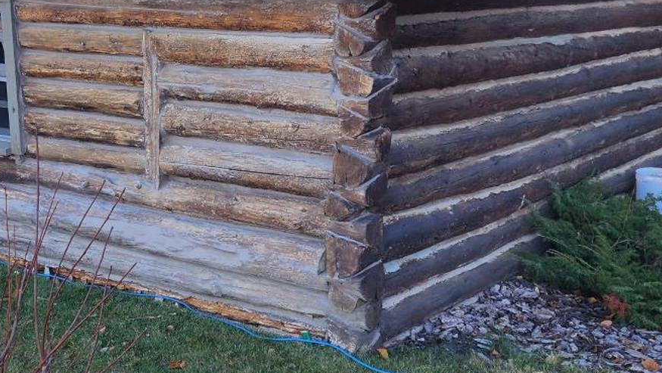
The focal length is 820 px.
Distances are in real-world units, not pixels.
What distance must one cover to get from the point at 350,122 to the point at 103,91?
1.92 m

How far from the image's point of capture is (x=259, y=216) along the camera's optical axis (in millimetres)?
5072

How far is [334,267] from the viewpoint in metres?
4.78

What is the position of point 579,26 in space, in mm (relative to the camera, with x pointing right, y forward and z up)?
(1957, 6777, 1291)

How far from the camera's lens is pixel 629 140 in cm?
794

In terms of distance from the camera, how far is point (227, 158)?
5137 mm

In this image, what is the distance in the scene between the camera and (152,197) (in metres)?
5.43

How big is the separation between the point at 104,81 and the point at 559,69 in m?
3.52

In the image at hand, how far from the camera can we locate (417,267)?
5.22 meters

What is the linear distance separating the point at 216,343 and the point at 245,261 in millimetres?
546

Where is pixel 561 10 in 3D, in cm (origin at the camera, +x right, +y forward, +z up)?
(175, 652, 137)

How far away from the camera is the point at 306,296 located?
500cm

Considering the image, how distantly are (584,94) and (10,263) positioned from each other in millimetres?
5397

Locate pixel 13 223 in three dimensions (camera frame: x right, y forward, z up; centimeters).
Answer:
(-246, 610, -30)

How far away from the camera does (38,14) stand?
18.4 feet

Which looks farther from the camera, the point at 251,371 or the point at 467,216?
the point at 467,216

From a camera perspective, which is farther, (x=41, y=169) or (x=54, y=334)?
(x=41, y=169)

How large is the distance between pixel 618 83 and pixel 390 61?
3.67 meters

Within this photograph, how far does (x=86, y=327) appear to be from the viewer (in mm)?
5122

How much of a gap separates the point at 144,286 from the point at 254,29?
2007 mm
